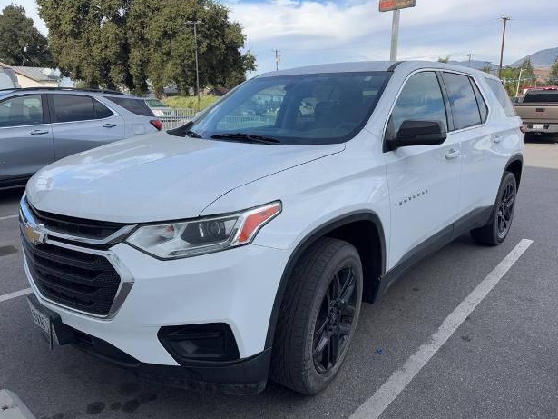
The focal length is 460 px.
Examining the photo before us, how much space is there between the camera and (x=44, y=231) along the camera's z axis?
2.21 meters

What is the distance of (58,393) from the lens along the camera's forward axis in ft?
8.48

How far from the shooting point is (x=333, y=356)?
2651 millimetres

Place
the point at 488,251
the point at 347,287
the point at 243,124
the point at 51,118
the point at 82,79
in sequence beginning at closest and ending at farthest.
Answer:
the point at 347,287, the point at 243,124, the point at 488,251, the point at 51,118, the point at 82,79

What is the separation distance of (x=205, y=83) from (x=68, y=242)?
41.1 metres

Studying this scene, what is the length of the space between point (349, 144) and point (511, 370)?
1695 millimetres

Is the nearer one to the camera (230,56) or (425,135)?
(425,135)

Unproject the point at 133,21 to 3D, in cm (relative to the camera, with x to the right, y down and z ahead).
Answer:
(-1170, -1514, 3725)

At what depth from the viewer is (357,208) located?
249 centimetres

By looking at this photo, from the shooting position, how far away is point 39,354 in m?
2.97

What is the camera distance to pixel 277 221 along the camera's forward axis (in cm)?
207

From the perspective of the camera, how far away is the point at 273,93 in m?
3.59

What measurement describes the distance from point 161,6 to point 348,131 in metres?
39.1

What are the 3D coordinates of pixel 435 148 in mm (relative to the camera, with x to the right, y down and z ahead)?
(1135, -440, 3341)

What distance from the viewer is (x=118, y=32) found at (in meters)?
37.5

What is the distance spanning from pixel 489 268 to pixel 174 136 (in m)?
3.21

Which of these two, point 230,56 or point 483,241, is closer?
point 483,241

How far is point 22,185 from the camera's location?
7132mm

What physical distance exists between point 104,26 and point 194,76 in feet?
26.3

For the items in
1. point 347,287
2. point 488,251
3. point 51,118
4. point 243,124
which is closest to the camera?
point 347,287

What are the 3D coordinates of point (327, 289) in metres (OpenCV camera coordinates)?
(0.26, 0.42, 2.46)

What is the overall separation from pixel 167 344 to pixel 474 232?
398cm

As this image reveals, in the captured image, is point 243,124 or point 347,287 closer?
point 347,287
